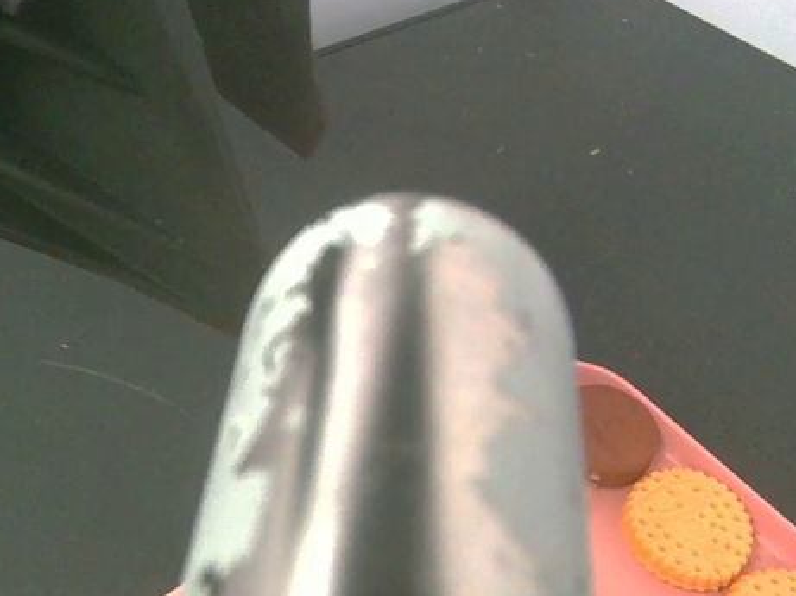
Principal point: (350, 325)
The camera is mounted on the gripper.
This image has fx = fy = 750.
**Question:** Please state where the orange cookie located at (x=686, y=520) is relative to the camera as three numbers (x, y, z) in cm, using axes x right, y down, z forward.
**Answer:** [12.8, 7.5, 28.4]

